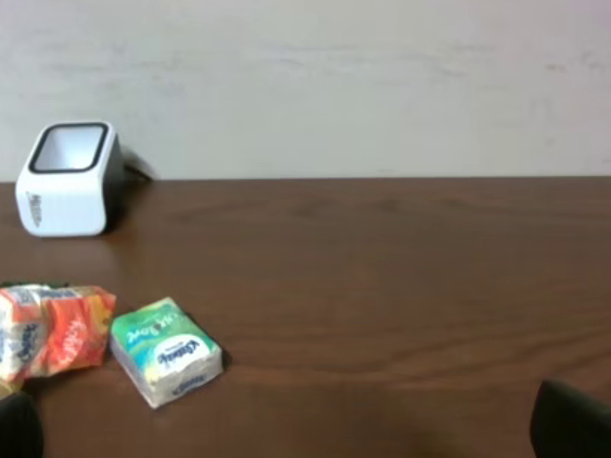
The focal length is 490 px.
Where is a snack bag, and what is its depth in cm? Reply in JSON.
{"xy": [49, 322], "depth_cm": 30.8}
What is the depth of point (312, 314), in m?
0.383
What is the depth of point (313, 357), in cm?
34.3
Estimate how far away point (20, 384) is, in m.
0.313
